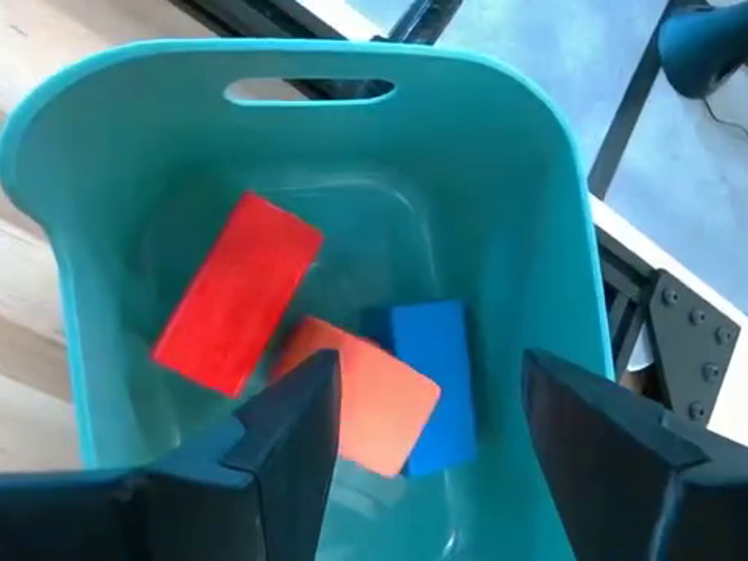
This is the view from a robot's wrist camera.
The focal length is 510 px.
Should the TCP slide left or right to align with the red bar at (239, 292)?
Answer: left
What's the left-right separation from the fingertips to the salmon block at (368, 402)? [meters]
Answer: Roughly 0.018 meters left for the salmon block at (368, 402).
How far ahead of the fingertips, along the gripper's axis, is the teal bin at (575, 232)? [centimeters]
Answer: 5.2 centimeters along the approach axis.
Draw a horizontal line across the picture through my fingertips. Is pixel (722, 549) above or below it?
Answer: Pixel (722, 549) appears below the fingertips in the picture.
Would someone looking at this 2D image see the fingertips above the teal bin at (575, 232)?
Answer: Nope.
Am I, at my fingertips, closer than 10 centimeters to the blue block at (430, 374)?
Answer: Yep
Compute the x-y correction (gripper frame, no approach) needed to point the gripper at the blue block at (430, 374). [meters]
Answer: In the tool frame, pointing the fingers straight at the blue block at (430, 374) calls for a shift of 0.004 meters right and 0.041 meters down.
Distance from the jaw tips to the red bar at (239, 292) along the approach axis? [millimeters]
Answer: About 50 millimeters along the axis.
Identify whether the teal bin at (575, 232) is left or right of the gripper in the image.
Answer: Hmm, right.
